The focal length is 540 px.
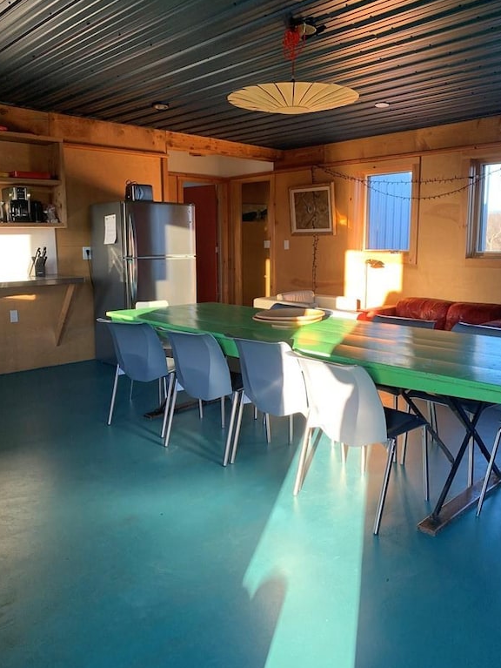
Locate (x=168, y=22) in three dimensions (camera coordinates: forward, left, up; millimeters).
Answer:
(3070, 474, 1794)

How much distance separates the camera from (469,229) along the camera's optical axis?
5.67 meters

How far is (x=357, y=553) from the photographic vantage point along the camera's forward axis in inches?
89.6

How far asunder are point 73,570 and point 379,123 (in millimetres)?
5160

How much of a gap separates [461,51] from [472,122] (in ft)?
7.15

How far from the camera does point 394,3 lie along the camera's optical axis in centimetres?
285

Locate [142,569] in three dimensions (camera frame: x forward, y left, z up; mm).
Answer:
(2175, 431, -932)

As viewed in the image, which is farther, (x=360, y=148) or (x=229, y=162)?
(x=229, y=162)

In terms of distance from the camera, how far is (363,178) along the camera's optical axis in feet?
21.6

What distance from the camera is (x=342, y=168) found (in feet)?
22.2

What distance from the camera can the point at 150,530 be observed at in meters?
2.46

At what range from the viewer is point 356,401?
2379 millimetres

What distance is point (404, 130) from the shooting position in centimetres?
603

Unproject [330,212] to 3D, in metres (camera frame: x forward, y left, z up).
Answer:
(6.90, -1.03, 1.56)

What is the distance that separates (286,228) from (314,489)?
525 centimetres

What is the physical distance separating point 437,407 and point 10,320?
3.99 metres

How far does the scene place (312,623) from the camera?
1.87 meters

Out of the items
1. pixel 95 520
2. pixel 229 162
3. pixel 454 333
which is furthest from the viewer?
pixel 229 162

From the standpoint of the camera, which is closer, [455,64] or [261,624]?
[261,624]

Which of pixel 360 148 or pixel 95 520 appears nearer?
pixel 95 520

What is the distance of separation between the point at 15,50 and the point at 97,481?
112 inches

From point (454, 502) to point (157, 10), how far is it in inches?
118

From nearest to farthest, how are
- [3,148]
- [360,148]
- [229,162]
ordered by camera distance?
[3,148]
[360,148]
[229,162]
